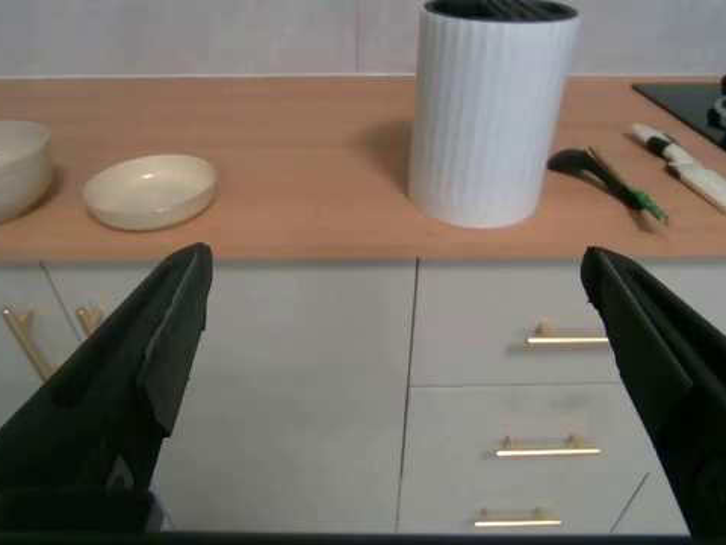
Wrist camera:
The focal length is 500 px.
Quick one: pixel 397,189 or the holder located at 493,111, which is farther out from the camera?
That would be pixel 397,189.
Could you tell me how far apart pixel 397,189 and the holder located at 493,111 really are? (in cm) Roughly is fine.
My estimate is 16 centimeters.
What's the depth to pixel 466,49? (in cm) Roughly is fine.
40 centimeters, roughly.
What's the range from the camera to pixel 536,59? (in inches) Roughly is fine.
Pixel 536,59 sits about 16 inches away.
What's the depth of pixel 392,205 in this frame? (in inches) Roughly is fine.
About 21 inches from the camera.
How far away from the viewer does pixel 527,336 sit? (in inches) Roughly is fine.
Maybe 23 inches.
